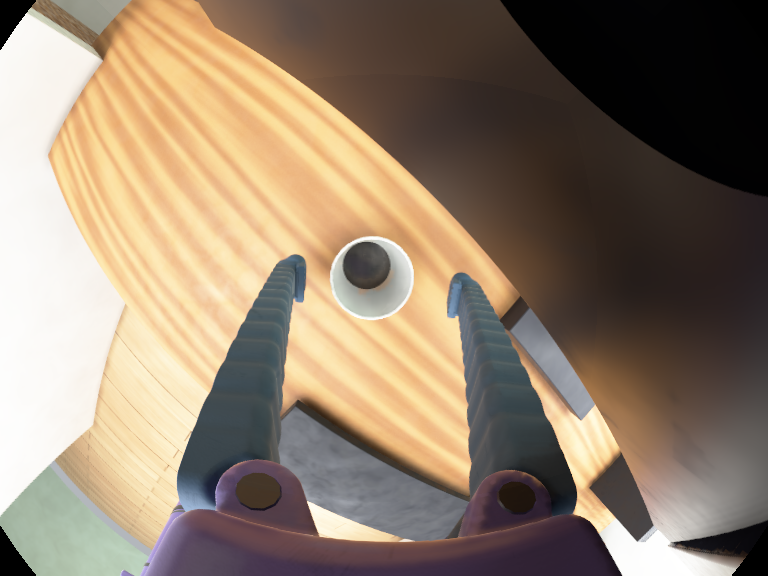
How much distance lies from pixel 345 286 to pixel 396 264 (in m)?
0.06

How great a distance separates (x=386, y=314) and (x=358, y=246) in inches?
5.49

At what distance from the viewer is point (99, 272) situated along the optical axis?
68.6 cm

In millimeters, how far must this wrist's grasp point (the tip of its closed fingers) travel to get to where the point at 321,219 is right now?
116

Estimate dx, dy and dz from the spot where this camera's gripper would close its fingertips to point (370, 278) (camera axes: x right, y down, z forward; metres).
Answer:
(-0.011, -0.008, 0.048)

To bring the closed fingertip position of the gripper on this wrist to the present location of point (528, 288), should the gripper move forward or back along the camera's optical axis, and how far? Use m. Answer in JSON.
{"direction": "back", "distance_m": 0.255}

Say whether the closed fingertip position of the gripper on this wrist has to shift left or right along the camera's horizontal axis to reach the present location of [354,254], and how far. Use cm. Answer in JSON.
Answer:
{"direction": "left", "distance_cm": 3.1}

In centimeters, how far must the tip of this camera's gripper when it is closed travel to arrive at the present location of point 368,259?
5.6

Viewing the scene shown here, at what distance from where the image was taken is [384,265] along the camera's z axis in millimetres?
350

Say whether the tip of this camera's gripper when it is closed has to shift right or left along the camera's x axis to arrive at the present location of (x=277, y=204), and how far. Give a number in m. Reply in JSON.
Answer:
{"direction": "left", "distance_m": 0.133}

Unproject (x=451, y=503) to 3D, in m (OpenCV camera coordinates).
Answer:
(0.136, 0.433, 0.415)

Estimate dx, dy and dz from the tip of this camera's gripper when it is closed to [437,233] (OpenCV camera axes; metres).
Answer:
(0.078, -0.068, 0.051)

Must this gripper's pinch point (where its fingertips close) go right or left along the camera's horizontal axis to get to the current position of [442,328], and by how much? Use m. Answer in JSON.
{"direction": "right", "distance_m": 0.090}

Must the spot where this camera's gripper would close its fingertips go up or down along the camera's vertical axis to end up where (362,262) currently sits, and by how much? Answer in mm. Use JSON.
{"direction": "up", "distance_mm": 28}

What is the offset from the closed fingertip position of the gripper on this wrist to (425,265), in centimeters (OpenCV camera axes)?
(6.2, -2.6, 5.7)

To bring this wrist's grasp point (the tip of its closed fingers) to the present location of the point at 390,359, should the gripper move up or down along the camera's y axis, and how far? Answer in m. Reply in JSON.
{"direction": "down", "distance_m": 0.106}

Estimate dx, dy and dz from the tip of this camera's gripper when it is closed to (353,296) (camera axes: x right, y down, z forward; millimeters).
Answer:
(-26, 14, -14)

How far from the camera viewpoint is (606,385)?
0.04 metres

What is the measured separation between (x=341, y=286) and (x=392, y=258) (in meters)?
0.08

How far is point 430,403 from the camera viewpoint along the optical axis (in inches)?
15.67
